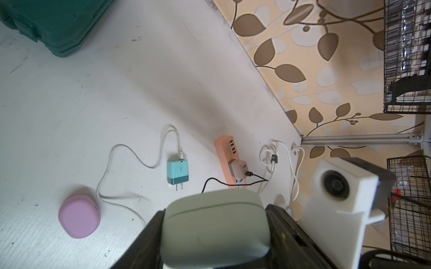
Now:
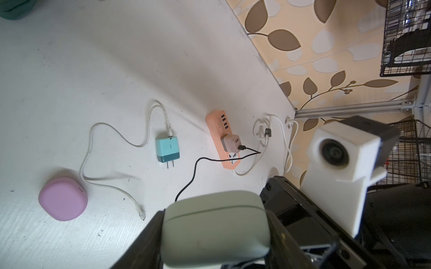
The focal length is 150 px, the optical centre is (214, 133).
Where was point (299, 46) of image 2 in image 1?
[304, 79]
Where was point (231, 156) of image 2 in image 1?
[237, 181]
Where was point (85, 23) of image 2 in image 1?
[118, 58]
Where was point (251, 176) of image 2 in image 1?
hidden
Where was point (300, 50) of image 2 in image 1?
[305, 82]
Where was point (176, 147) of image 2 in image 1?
[185, 170]
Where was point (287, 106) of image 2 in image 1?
[293, 133]
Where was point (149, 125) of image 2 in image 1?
[163, 148]
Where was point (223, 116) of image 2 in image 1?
[232, 142]
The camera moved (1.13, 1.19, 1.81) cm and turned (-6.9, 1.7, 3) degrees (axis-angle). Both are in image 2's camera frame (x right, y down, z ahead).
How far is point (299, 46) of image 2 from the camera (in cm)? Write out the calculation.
Match in image 1: (304, 79)
Lens distortion: small, but non-square pixels can throw off triangulation
Depth: about 51.3 cm
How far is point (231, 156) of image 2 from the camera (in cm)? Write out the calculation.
Match in image 1: (237, 181)
Lens distortion: small
With the camera's turn undone = (237, 181) rotated by (6.9, -1.7, -3) degrees = (234, 160)
Shift in y = 160 - 156 = 4 px, too small to triangulate
Depth: about 41.8 cm
